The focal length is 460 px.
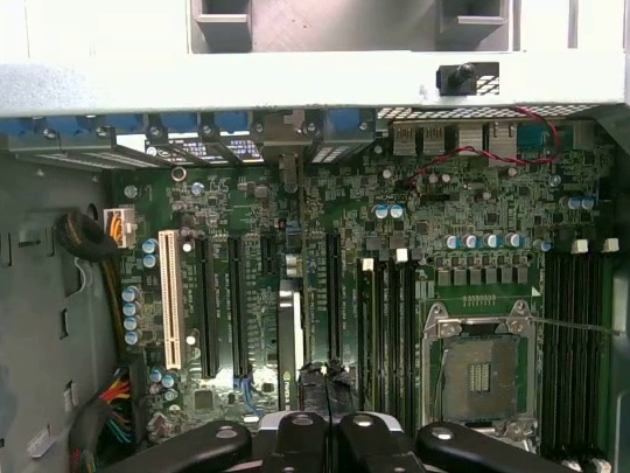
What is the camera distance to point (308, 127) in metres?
0.18

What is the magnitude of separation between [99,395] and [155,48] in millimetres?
216

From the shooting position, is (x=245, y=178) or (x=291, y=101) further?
(x=245, y=178)

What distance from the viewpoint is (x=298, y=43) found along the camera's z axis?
29.9 cm

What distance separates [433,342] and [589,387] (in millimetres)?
112

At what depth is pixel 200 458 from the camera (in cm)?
8.2

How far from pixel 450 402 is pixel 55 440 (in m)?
0.23

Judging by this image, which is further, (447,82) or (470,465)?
(447,82)

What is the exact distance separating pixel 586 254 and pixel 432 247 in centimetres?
10.0

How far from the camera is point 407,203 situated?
293mm

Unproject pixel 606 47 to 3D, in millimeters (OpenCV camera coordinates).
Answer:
(198, -129, 317)

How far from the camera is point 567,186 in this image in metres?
0.30

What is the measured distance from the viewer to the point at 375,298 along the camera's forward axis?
0.29m

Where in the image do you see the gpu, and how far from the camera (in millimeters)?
[288, 345], 226 millimeters

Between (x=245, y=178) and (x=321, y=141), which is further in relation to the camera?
(x=245, y=178)

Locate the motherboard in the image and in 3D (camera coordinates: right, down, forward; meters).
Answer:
(490, 227), at (0.114, -0.006, 0.300)

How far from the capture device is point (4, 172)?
18.4cm

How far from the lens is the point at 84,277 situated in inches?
9.46

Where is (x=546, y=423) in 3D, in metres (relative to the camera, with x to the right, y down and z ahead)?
(0.156, 0.126, 0.310)
